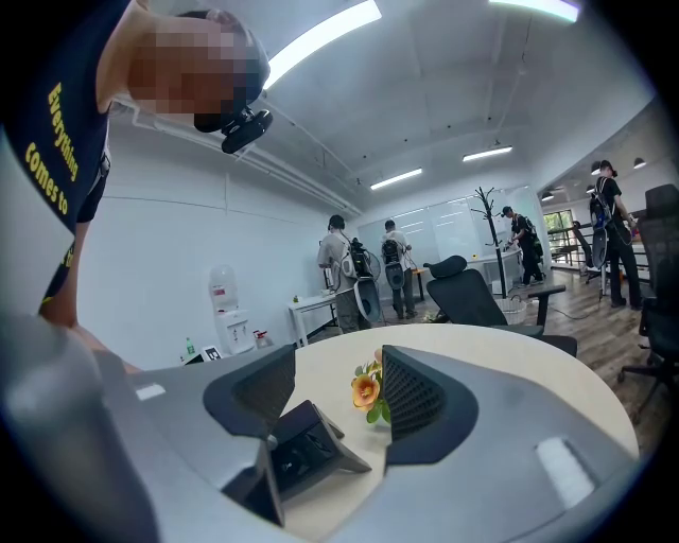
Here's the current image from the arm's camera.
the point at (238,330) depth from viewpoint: 1.44 metres
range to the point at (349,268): 1.60 metres
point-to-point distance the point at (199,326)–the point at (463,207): 5.63 metres
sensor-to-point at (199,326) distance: 1.34 metres
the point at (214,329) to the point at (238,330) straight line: 0.35 metres
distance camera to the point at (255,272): 2.06 metres
